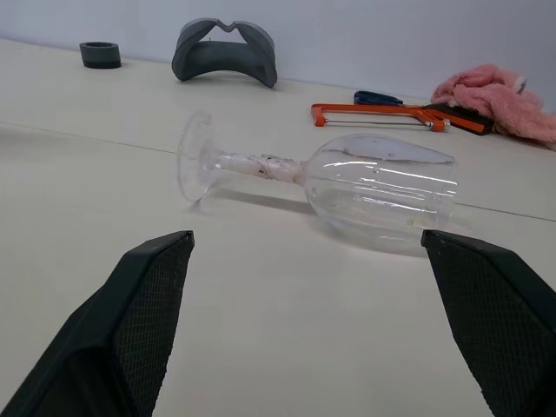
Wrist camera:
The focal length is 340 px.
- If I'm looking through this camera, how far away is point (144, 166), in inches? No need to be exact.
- Around 12 inches.
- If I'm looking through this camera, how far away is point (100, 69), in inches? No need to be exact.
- Around 24 inches.
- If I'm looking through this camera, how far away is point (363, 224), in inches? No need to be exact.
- Around 10 inches.
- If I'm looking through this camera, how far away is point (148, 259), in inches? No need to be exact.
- Around 3 inches.
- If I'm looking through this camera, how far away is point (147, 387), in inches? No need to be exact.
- Around 3 inches.
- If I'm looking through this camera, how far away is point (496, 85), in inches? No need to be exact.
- Around 19 inches.
